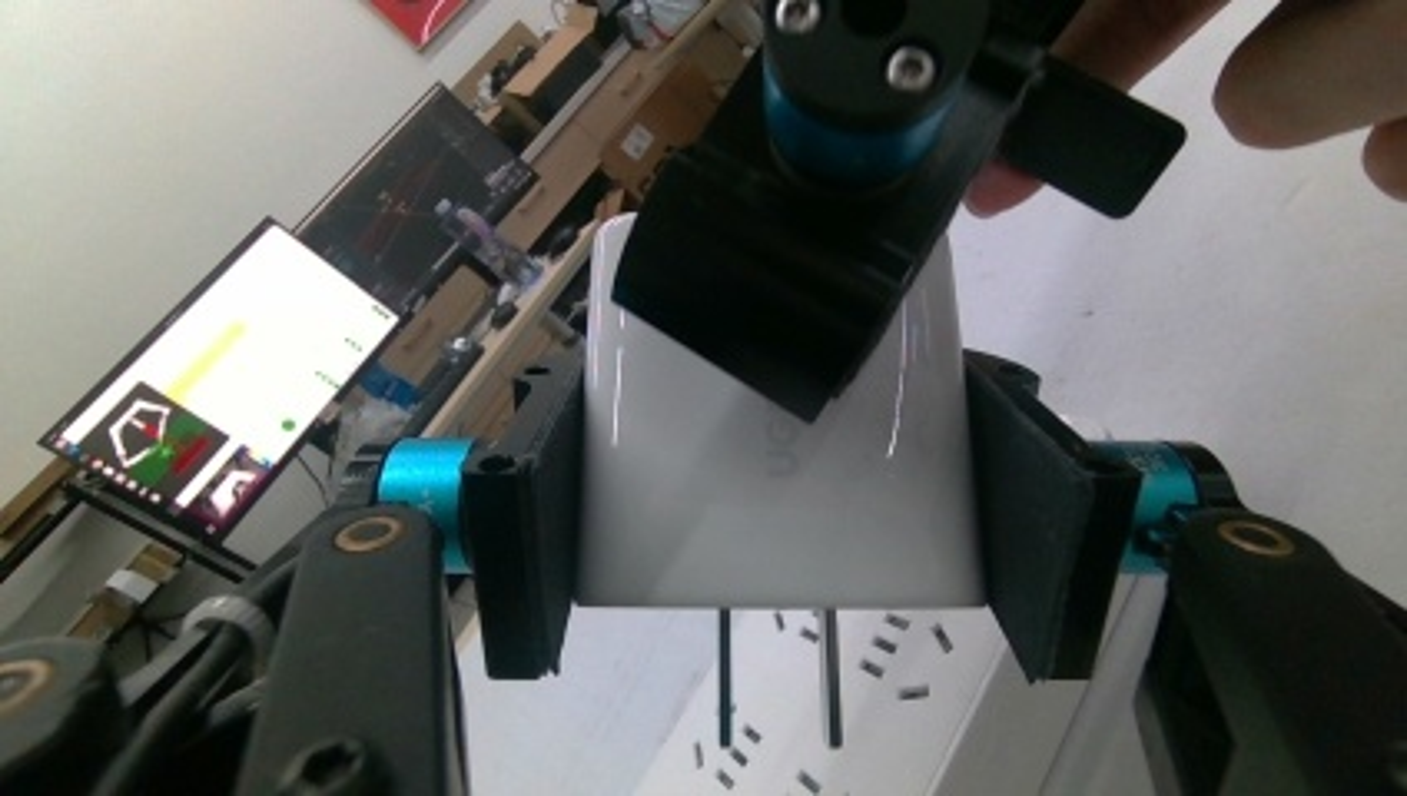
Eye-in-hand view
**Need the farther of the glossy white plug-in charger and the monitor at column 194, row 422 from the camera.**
The monitor

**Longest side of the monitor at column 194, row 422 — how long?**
0.602 m

